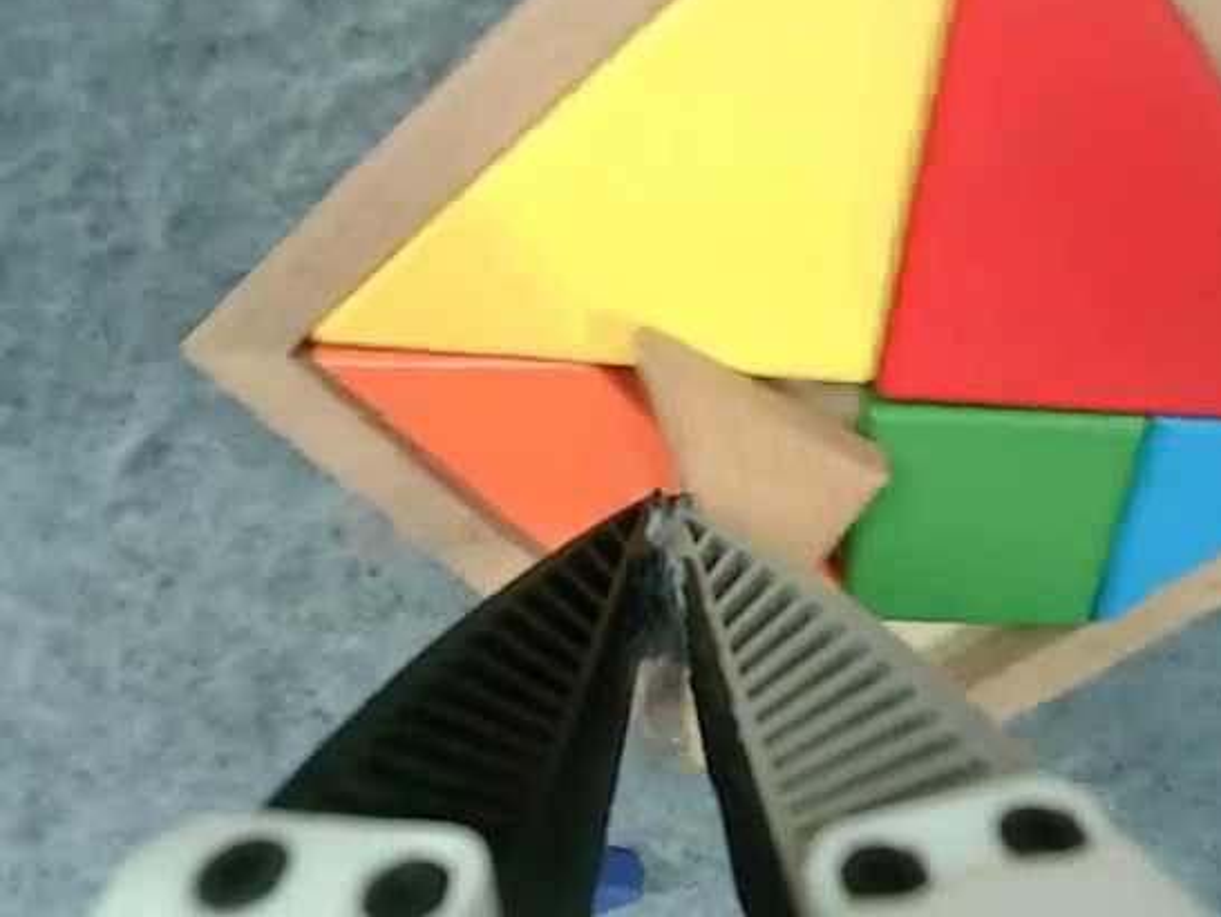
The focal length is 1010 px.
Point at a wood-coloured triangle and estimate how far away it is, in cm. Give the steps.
Position in the image: (750, 437)
Edge pixels: (650, 399), (857, 513)
Apparent span = sqrt((857 - 650)**2 + (513 - 399)**2) = 236 px
Actual span ~ 3.0 cm
Depth = focal length * actual span / apparent span = 1010 * 3.0 / 236 = 12.8 cm
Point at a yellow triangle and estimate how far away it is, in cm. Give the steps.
Position in the image: (716, 135)
Edge pixels: (615, 54), (880, 344)
Apparent span = sqrt((880 - 615)**2 + (344 - 54)**2) = 393 px
Actual span ~ 4.5 cm
Depth = focal length * actual span / apparent span = 1010 * 4.5 / 393 = 11.6 cm
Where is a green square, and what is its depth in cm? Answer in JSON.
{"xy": [994, 504], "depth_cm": 13.3}
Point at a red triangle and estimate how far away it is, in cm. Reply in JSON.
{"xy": [1094, 182], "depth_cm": 11.1}
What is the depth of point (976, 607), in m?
0.142
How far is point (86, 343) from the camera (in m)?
0.136
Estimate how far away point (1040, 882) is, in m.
0.070
